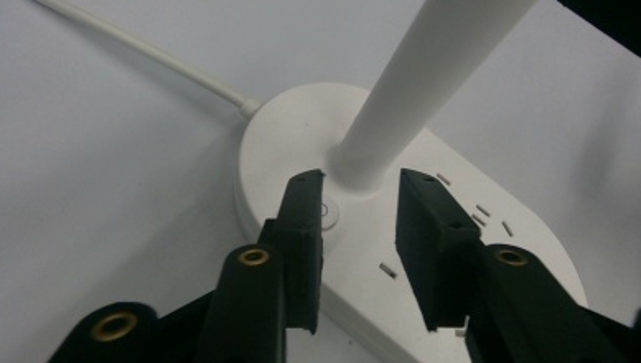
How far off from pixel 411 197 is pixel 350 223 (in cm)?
5.8

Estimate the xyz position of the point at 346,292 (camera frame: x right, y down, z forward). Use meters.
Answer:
(0.010, 0.042, 0.136)

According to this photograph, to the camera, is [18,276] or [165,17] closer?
[18,276]

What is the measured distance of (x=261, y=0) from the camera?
9.42 inches

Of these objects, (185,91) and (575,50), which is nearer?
(185,91)

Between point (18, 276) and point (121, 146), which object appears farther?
point (121, 146)

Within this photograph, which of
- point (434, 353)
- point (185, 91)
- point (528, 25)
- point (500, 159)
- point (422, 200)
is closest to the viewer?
point (422, 200)

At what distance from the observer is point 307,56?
0.748 ft

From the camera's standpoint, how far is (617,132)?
0.927 feet

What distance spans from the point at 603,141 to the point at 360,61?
0.670 feet

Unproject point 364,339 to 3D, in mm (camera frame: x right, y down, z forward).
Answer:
(19, 65, 149)

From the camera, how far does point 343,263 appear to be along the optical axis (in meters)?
0.141

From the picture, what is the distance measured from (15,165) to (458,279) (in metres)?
0.180

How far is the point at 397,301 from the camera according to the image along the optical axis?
13.9cm

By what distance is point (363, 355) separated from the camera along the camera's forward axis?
15.6cm

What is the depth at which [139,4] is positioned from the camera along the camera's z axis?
0.211 meters

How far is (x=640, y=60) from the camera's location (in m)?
0.346

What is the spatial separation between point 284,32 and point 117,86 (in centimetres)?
10.6

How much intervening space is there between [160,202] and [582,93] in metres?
0.332

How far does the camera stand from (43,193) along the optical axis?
0.152 m

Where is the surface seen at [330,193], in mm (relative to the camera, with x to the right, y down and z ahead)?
(4, 5, 152)

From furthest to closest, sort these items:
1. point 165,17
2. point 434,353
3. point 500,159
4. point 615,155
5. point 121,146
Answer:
point 615,155 > point 500,159 > point 165,17 > point 121,146 > point 434,353

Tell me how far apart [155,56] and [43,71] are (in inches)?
2.07
